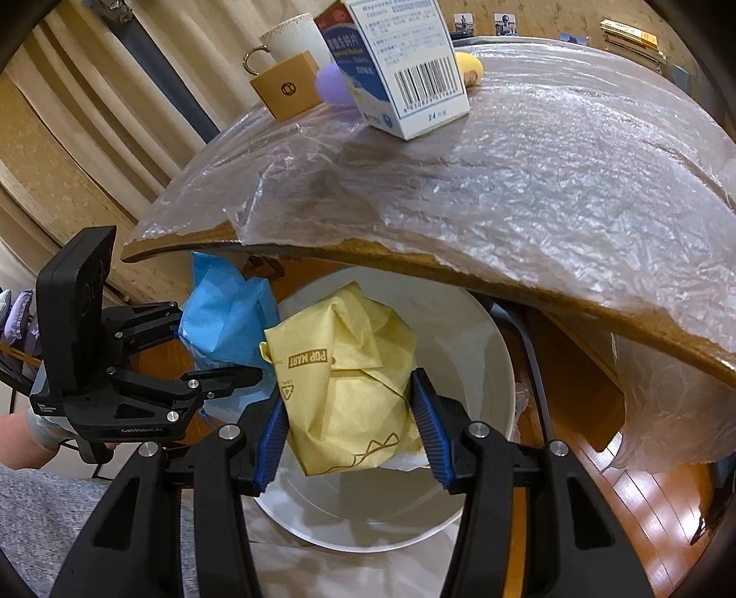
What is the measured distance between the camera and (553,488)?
1.85 inches

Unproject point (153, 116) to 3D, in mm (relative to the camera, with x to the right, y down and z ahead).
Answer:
(-893, -856, 785)

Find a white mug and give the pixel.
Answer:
(289,41)

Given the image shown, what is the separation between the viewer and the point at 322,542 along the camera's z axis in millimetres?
165

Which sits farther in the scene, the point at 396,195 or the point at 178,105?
the point at 178,105

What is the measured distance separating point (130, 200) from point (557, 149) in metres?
1.511

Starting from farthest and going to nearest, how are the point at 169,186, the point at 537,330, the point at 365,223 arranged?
the point at 537,330 → the point at 169,186 → the point at 365,223

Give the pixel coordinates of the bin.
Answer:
(465, 331)

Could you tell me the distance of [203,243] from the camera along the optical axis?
14.9 centimetres

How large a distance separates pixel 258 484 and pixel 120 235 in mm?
1603

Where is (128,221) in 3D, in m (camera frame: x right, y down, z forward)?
(-1.146, -0.446, 1.039)

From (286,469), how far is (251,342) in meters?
0.180

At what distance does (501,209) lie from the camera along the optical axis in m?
0.076

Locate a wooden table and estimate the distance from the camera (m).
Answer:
[414, 272], 0.086 m

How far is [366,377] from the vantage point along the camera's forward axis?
0.105 m

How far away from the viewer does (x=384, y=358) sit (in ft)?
0.362

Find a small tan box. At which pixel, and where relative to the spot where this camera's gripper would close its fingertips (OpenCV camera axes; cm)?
(288, 90), offset (-6.3, -24.0, 7.0)

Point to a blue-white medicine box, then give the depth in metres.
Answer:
(405, 69), 0.087 metres

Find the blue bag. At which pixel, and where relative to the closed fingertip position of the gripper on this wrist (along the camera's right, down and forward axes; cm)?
(226,317), offset (-8.3, -3.2, 3.8)

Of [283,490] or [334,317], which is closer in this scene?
[334,317]

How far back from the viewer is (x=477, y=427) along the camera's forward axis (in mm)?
75

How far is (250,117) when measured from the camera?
0.322 m

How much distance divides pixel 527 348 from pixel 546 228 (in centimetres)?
79.4
